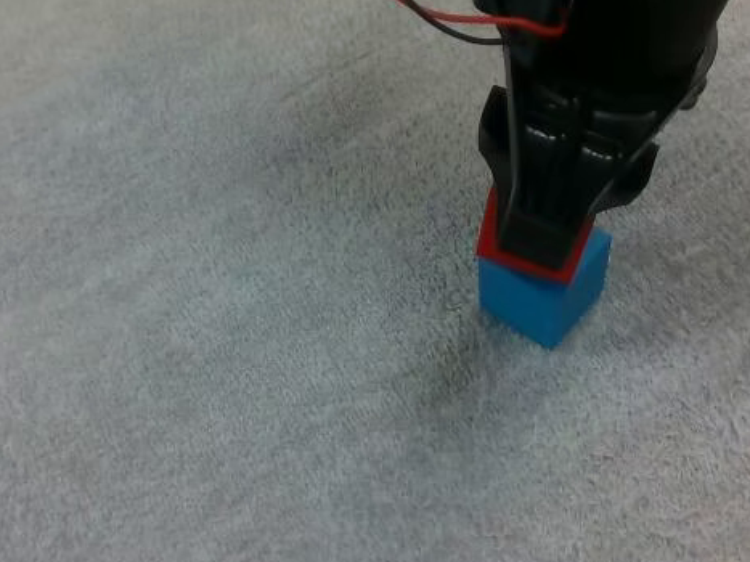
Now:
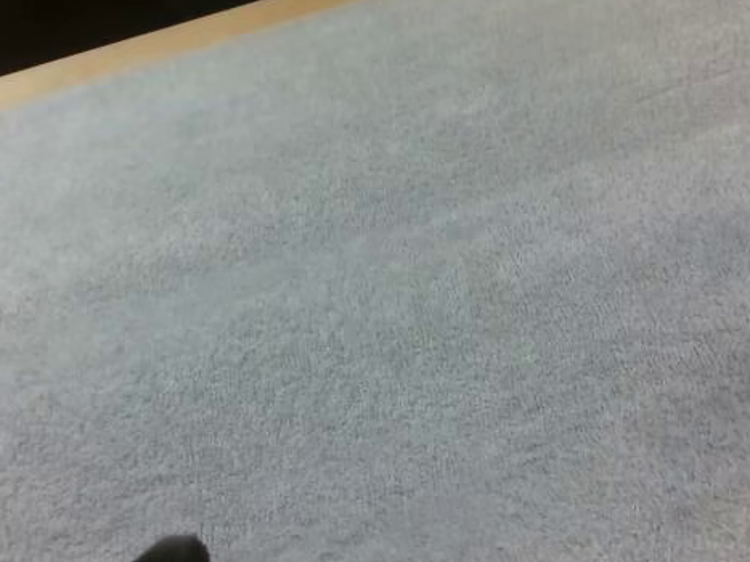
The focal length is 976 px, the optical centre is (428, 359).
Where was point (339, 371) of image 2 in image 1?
[17, 494]
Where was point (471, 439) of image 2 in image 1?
[179, 548]
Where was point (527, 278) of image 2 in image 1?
[204, 341]
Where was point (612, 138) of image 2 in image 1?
[263, 151]
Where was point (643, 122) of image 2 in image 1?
[291, 128]
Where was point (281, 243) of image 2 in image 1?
out of view
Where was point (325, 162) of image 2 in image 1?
out of view
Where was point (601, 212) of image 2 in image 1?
[267, 247]
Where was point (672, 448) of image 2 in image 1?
[379, 518]
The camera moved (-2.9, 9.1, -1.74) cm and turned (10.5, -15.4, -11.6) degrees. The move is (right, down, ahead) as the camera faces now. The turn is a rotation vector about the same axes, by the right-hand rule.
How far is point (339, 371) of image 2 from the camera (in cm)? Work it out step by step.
In image 1: (17, 494)
Lens distortion: small
Corrected for the turn = (17, 494) rotated by (-10.5, 15.4, 11.6) degrees = (256, 607)
Disparity in y = 607 - 371 = 236 px
Pixels from centre = 607 - 359 = 248 px
Depth = (focal length · move down - pixels from centre · move ahead) / disparity = (976 · 9.1 - 248 · (-1.74)) / 236 = (8881.6 - (-431.52)) / 236 = 9313.12 / 236 = 39.5 cm
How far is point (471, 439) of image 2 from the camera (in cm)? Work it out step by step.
In image 1: (179, 548)
Lens distortion: small
Corrected for the turn = (179, 548) rotated by (-10.5, 15.4, 11.6) degrees = (389, 702)
Disparity in y = 702 - 439 = 263 px
Pixels from centre = 702 - 359 = 343 px
Depth = (focal length · move down - pixels from centre · move ahead) / disparity = (976 · 9.1 - 343 · (-1.74)) / 263 = (8881.6 - (-596.82)) / 263 = 9478.42 / 263 = 36.0 cm
